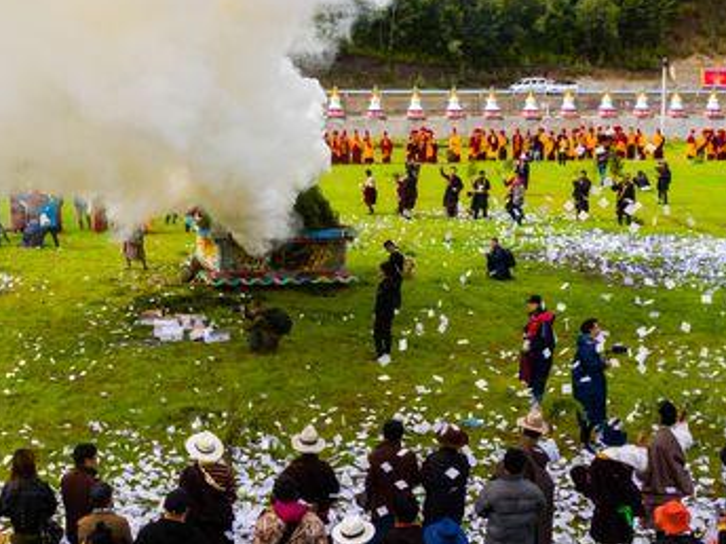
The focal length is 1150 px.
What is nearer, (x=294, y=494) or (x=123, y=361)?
(x=294, y=494)

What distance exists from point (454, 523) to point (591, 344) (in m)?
9.42

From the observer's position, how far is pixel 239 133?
23.9 meters

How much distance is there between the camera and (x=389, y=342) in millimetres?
24444

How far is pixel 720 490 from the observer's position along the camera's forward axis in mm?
18594

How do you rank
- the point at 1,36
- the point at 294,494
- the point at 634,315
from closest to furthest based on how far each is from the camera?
the point at 294,494
the point at 1,36
the point at 634,315

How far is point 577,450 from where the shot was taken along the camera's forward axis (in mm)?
19839

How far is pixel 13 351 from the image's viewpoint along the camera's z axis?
24.1m

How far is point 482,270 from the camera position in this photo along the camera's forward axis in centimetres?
3205

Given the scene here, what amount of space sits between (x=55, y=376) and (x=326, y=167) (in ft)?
28.9

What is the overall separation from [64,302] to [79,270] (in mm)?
3892

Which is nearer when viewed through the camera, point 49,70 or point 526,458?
point 526,458

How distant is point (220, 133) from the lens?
77.5ft

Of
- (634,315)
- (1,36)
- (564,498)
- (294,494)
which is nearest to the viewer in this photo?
(294,494)

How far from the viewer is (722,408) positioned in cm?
2252

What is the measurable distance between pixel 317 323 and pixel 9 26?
31.6 ft

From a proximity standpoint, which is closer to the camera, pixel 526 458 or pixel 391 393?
pixel 526 458

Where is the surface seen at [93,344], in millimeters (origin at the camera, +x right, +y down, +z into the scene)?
(-5836, 1574, 24468)

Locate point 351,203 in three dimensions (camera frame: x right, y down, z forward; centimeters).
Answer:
(-51, -273, 4557)

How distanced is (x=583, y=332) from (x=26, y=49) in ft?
37.3

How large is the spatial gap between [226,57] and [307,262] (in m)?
6.79

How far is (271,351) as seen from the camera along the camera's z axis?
24.1 metres

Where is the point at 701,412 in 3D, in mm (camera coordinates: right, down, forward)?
(6348, 2639, 22264)
